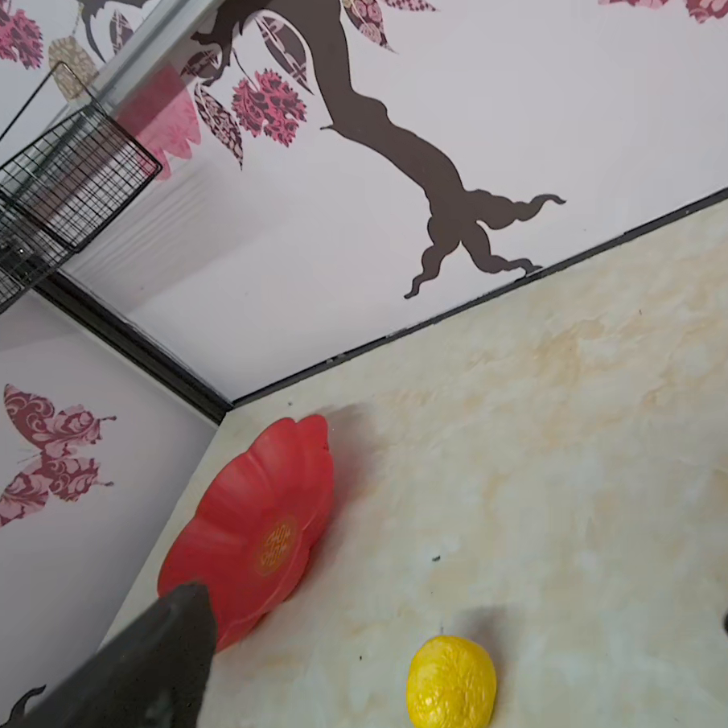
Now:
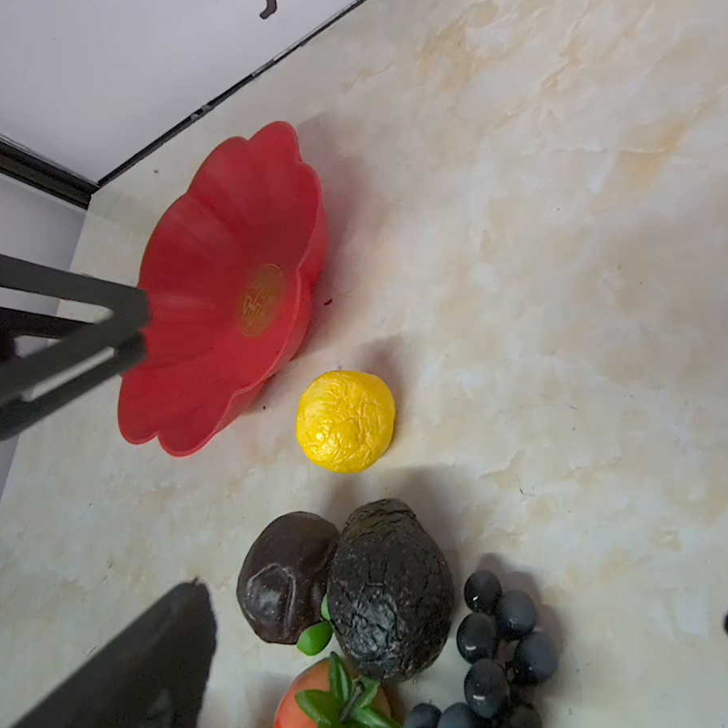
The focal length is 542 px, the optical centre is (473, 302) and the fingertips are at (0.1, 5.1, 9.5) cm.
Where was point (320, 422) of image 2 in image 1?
[431, 687]
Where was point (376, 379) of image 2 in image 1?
[481, 649]
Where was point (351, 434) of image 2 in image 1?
[458, 706]
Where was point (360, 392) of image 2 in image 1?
[470, 662]
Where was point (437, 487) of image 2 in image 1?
out of view
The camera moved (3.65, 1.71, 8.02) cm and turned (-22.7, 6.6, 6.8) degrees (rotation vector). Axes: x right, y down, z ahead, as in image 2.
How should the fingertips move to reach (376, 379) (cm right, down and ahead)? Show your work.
Same point in image 1: (481, 649)
Lens distortion: small
Corrected for the turn = (481, 649) rotated by (22.7, -6.6, -6.8) degrees = (445, 398)
Parallax in x = 445 - 376 = 69 px
Pixels from centre = 445 - 473 = -28 px
Depth = (focal length * move right - pixels from centre * move ahead) / parallax = (542 * 3.65 - (-28) * 8.02) / 69 = (1978.3 - (-224.56)) / 69 = 2202.86 / 69 = 31.9 cm
Right of the camera ~ -5.7 cm
Down from the camera ~ 4.2 cm
From the fingertips = (right, down, depth) - fingertips = (-5.7, 4.2, 31.9) - (0.1, 5.1, 9.5) = (-5.8, -0.9, 22.4) cm
Between the fingers? no
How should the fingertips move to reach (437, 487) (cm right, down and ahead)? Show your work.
Same point in image 1: out of view, so can't triangulate
Depth ~ 30.7 cm
Right of the camera ~ -2.1 cm
Down from the camera ~ 9.8 cm
From the fingertips = (right, down, depth) - fingertips = (-2.1, 9.8, 30.7) - (0.1, 5.1, 9.5) = (-2.2, 4.7, 21.2) cm
Between the fingers? no
